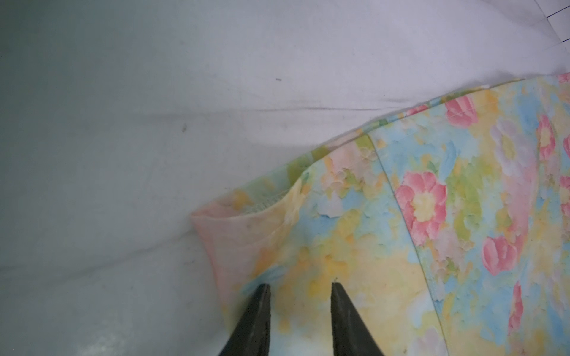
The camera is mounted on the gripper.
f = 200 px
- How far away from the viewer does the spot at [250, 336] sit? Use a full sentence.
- The estimated depth of the spot at [250, 336] from the camera is 0.064m.
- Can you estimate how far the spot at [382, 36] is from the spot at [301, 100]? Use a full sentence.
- A string stretched from the spot at [301, 100] to the spot at [382, 36] would measure 0.074m.
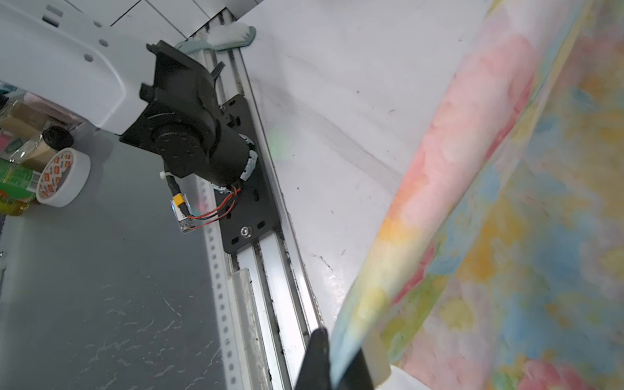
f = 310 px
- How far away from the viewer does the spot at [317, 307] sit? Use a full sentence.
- The estimated depth of the spot at [317, 307] from the camera is 0.293m.
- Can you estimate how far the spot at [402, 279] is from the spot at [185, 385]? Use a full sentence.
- A string stretched from the spot at [185, 385] to the spot at [402, 279] would measure 0.334m.
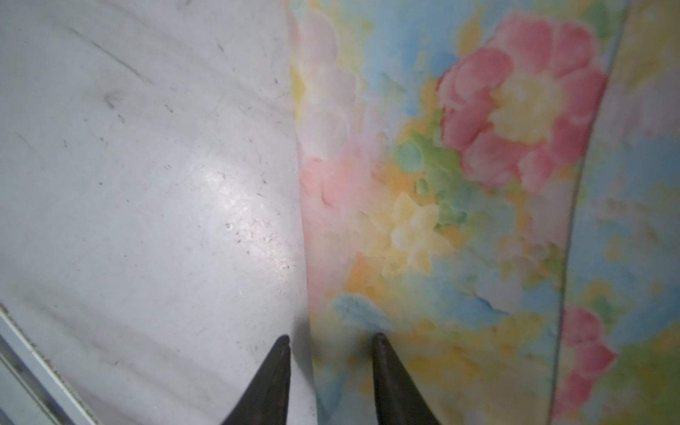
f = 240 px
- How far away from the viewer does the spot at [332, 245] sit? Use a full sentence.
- The estimated depth of the spot at [332, 245] from the camera is 0.091m.
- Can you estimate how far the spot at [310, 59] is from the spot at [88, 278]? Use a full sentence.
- A string stretched from the spot at [88, 278] to the spot at [310, 59] would measure 0.130m.
